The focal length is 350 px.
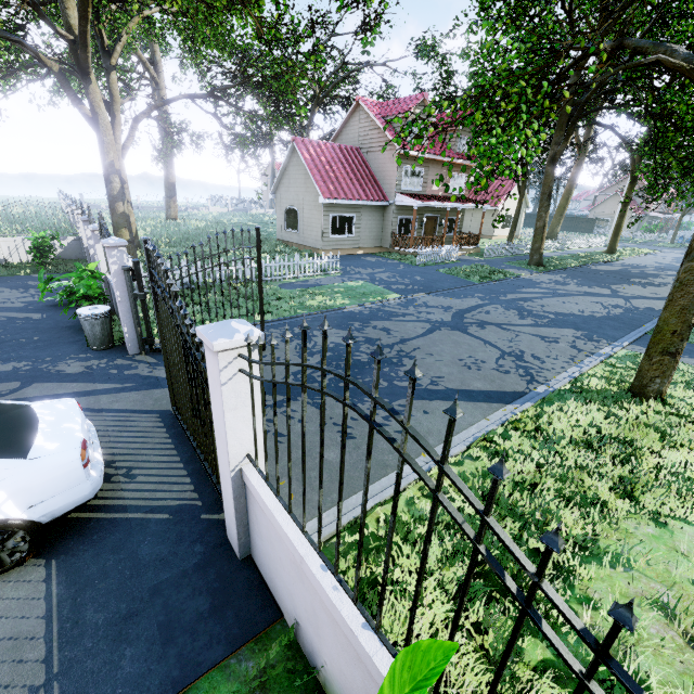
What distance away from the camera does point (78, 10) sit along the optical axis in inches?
404

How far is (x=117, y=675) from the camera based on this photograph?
2.80 meters

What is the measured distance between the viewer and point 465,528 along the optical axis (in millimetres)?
1286

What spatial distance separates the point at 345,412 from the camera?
1773 mm

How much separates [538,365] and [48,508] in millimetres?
9478

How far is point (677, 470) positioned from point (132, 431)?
8362 mm

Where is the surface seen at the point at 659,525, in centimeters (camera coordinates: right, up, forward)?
(379, -216, 420)

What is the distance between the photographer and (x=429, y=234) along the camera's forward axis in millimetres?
26062

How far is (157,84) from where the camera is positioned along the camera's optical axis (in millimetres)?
29734

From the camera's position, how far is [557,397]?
7.32 m

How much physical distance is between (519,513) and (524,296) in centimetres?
1308

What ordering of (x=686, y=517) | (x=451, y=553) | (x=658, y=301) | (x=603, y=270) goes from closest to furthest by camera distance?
(x=451, y=553)
(x=686, y=517)
(x=658, y=301)
(x=603, y=270)

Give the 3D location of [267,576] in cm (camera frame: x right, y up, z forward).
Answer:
(-79, -227, 343)

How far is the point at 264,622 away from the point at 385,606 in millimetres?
1134

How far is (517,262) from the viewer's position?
23.8 m

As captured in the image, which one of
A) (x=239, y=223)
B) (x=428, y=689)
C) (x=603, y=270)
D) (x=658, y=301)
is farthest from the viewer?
(x=239, y=223)

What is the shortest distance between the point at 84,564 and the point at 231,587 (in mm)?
1585

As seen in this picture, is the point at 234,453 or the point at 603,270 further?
the point at 603,270

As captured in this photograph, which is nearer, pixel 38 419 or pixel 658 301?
pixel 38 419

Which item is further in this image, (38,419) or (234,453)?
(38,419)

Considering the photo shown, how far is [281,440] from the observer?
557 centimetres

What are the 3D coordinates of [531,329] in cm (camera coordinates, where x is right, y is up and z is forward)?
(603, 58, 1132)

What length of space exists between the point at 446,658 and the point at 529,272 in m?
23.3
